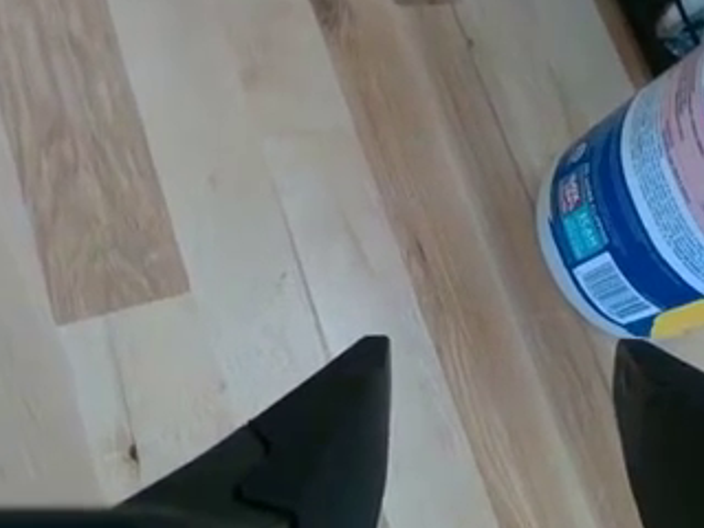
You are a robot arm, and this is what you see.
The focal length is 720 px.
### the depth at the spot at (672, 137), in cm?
around 24.5cm

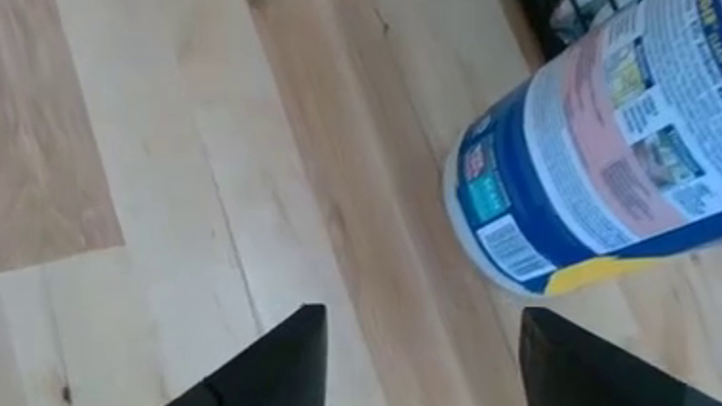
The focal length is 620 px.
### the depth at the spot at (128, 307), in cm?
around 23.7cm

